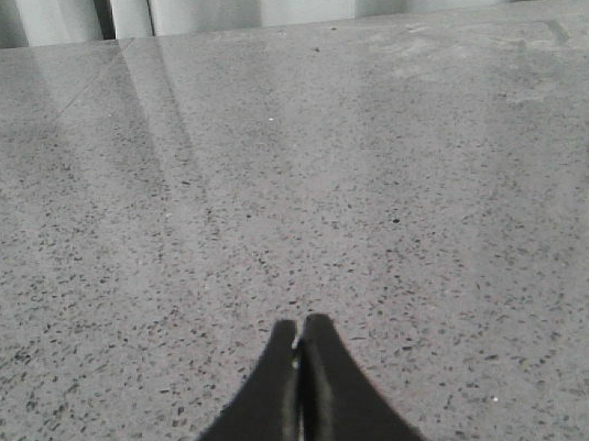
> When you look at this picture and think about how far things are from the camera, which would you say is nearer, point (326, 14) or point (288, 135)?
Point (288, 135)
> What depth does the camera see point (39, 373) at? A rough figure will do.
About 202 millimeters
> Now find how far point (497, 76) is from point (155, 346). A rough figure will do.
About 337 millimeters
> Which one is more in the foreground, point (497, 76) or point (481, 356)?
Point (481, 356)
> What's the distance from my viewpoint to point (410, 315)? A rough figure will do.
About 208 millimeters
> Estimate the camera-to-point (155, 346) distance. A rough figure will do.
About 207 millimeters
